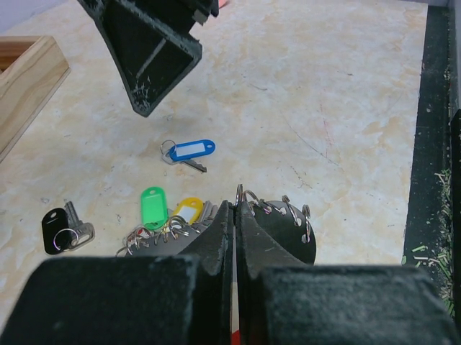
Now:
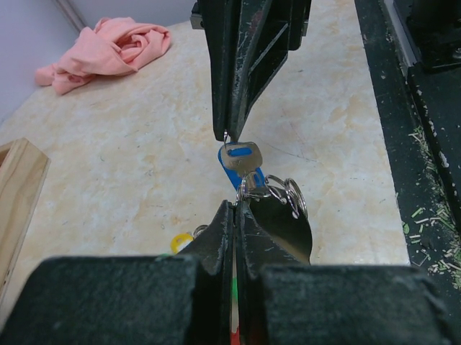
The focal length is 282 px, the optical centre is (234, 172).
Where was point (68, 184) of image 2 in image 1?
[81, 99]
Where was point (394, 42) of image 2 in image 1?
[450, 80]
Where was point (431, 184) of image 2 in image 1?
[441, 227]
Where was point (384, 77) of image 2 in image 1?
[429, 110]
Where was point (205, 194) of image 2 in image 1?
[218, 157]
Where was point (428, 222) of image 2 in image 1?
[427, 261]
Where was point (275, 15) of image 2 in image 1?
moved
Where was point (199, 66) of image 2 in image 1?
[250, 33]
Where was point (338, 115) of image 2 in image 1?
[373, 129]
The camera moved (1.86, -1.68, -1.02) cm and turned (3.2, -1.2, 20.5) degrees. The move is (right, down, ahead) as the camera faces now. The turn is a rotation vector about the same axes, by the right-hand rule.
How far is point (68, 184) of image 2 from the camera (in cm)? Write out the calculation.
Same point in image 1: (81, 99)
Lens distortion: small
With the camera's turn undone = (81, 99) rotated by (-3.2, 1.2, -20.5) degrees = (77, 172)
Disparity in y = 172 - 184 = -12 px
Pixels from centre = 172 - 172 = 0 px
Depth = (focal length · move down - pixels from centre · move ahead) / disparity = (282 · (-1.68) - 0 · (-1.02)) / (-12) = (-473.76 - 0) / (-12) = -473.76 / (-12) = 39.5 cm
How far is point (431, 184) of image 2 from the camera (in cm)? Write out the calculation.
Same point in image 1: (441, 227)
Lens distortion: small
With the camera's turn undone = (441, 227) rotated by (-3.2, 1.2, -20.5) degrees = (460, 165)
Disparity in x = 460 - 431 = 29 px
Pixels from centre = 460 - 234 = 226 px
Depth = (focal length · move right - pixels from centre · move ahead) / disparity = (282 · 1.86 - 226 · (-1.02)) / 29 = (524.52 - (-230.52)) / 29 = 755.04 / 29 = 26.0 cm
